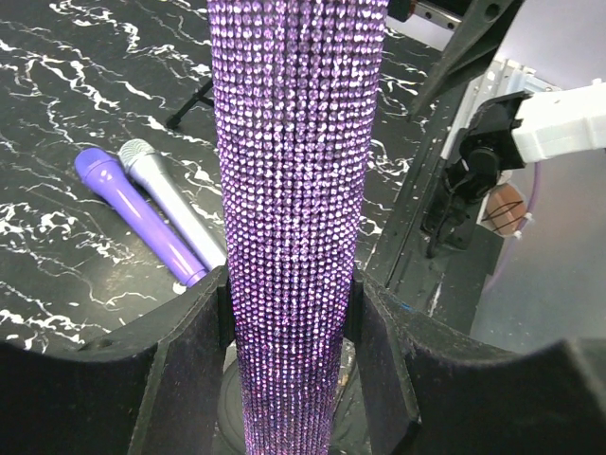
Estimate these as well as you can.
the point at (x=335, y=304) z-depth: 10.1 cm.
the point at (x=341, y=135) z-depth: 8.8 cm.
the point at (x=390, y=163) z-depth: 55.3 cm.
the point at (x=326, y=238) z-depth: 9.9 cm.
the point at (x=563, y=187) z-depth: 57.4 cm.
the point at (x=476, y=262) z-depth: 50.8 cm.
